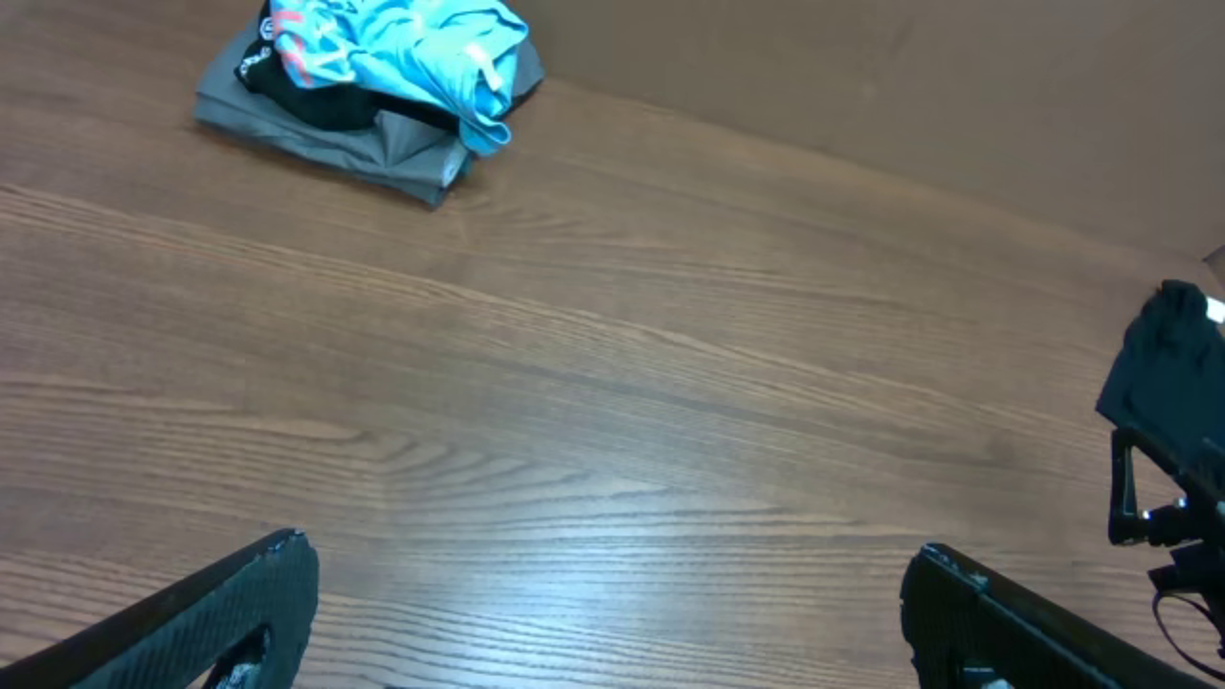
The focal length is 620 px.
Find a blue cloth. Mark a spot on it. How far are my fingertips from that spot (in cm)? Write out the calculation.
Where the fingertips would meet: pixel (609, 566), depth ≈ 9.5 cm
Blue cloth: pixel (427, 50), depth ≈ 56.5 cm
Ahead = object depth - fingertip depth = 56.5 - 9.5 = 47.0 cm
Right of the fingertips ≈ -17.1 cm
Down from the fingertips ≈ -30.4 cm
Total distance = sqrt(ahead^2 + right^2 + down^2) = sqrt(47.0^2 + (-17.1)^2 + (-30.4)^2) = 58.5 cm
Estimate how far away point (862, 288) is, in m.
0.735
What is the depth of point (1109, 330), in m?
0.820
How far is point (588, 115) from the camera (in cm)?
77.8
